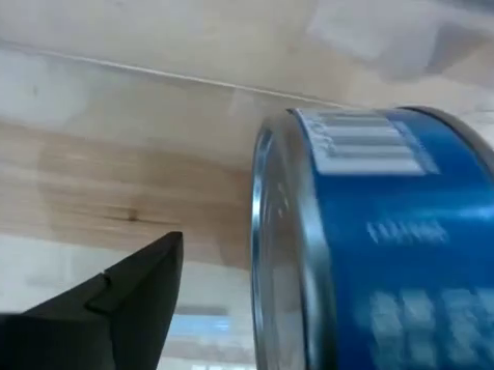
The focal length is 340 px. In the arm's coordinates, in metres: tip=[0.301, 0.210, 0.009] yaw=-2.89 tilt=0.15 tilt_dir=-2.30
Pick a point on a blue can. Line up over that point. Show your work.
Blue can: at (403, 249)
Spot straight below the gripper: (266, 239)
Offset right in the image ≈ 0.008 m
Offset up in the image ≈ 0.025 m (measured in the arm's xy plane; from this camera angle, the point appears below the landing spot)
Image right, in the arm's axes = (cos(yaw), sin(yaw)) = (cos(-2.89), sin(-2.89)) = (-0.969, -0.249)
Image up, in the arm's axes = (-sin(yaw), cos(yaw)) = (0.249, -0.969)
Move = offset right × image right + offset up × image up = 0.008 × (-0.969, -0.249) + 0.025 × (0.249, -0.969) = (-0.002, -0.026) m
Target = tip + move = (0.301, 0.210) + (-0.002, -0.026) = (0.299, 0.184) m
Distance to move = √((-0.002)² + (-0.026)²) = 0.026 m
Lined up before moving (within 0.02 m)? 0.026 ≥ 0.02, so no
